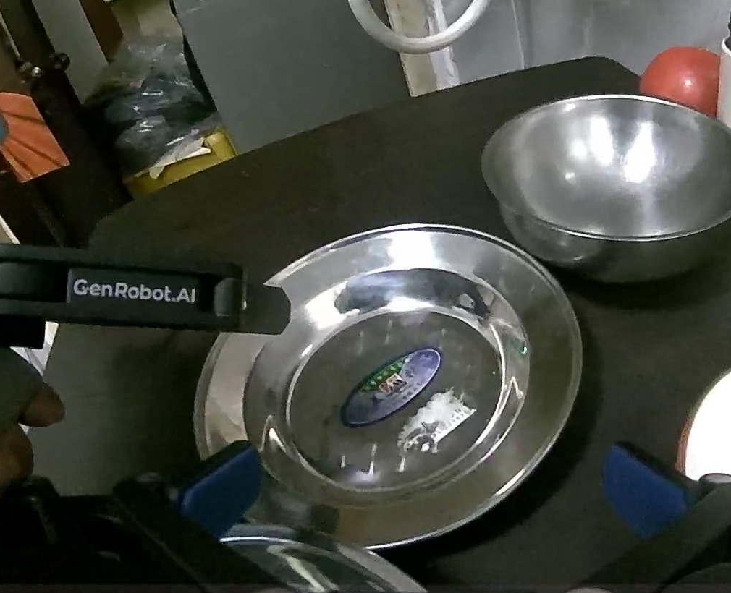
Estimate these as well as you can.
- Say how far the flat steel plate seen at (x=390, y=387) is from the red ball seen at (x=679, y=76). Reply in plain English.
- They're about 9.1 inches apart.
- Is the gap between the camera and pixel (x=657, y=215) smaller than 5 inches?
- No
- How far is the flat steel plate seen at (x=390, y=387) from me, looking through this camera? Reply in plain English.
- The camera is 8.9 inches from the flat steel plate seen at (x=390, y=387).
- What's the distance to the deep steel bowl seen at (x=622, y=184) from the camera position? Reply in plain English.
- About 9.6 inches from the camera.
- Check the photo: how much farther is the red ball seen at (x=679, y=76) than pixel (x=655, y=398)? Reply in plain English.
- Approximately 2.5 inches.
